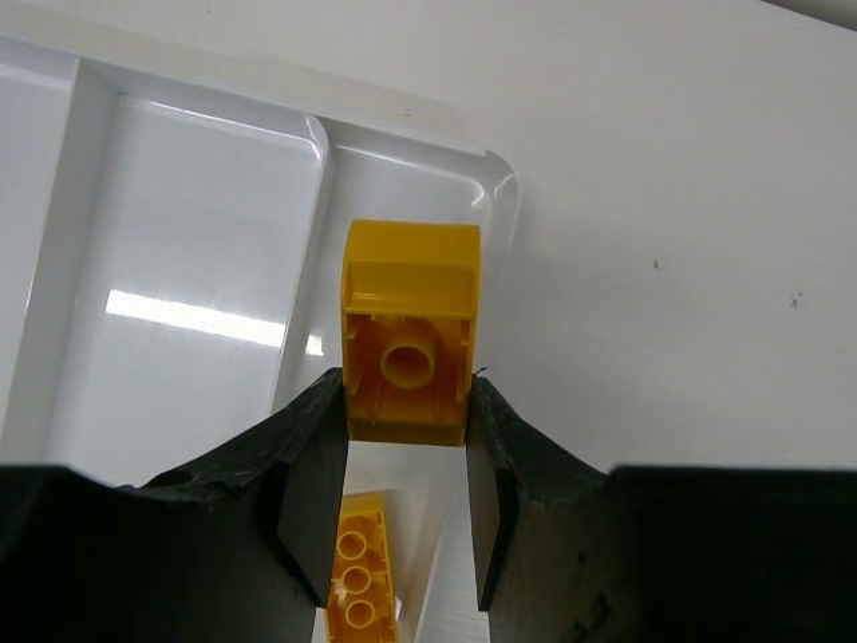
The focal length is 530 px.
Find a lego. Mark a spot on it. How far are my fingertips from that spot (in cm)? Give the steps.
Where the fingertips would meet: at (407, 385), depth ≈ 14.9 cm
Lego: at (409, 273), depth ≈ 12.1 cm
Ahead = object depth - fingertip depth = 12.1 - 14.9 = -2.8 cm
Right of the fingertips ≈ 0.2 cm
Down from the fingertips ≈ -2.9 cm
Distance = sqrt(ahead^2 + right^2 + down^2) = sqrt((-2.8)^2 + 0.2^2 + (-2.9)^2) = 4.0 cm
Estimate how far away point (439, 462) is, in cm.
25.9
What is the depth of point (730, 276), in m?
0.274
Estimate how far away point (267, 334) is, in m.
0.247
